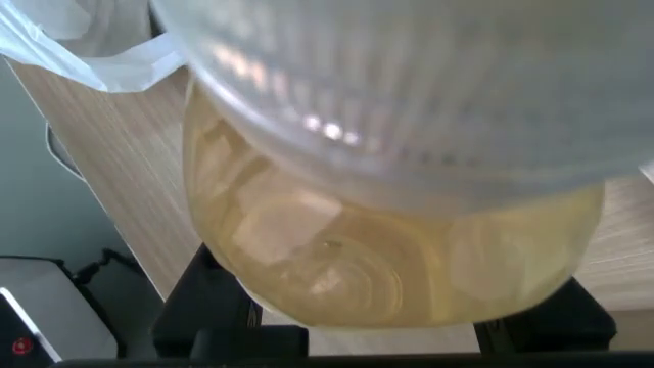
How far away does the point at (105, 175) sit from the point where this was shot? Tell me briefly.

Somewhere near 350 millimetres.

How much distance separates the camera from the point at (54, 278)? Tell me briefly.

The depth is 848 millimetres.

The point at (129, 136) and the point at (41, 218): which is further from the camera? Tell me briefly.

The point at (41, 218), by depth.

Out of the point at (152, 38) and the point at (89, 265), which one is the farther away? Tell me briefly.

I think the point at (89, 265).

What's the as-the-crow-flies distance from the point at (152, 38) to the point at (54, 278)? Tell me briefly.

Best guess: 762 millimetres.

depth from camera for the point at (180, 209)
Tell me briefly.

362 millimetres from the camera.

